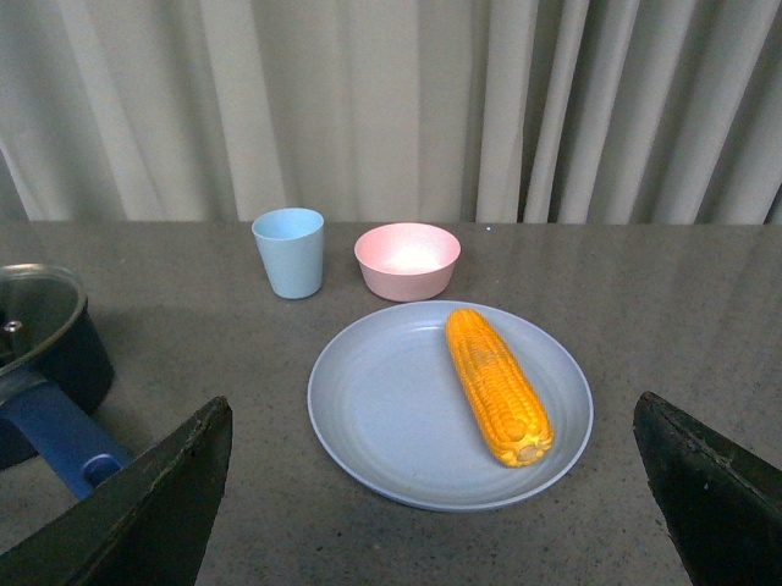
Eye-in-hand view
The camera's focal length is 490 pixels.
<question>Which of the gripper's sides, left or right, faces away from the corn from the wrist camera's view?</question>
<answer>Left</answer>
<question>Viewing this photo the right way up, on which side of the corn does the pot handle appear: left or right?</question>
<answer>Left</answer>
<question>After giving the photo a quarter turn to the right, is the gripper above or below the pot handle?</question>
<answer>Below</answer>
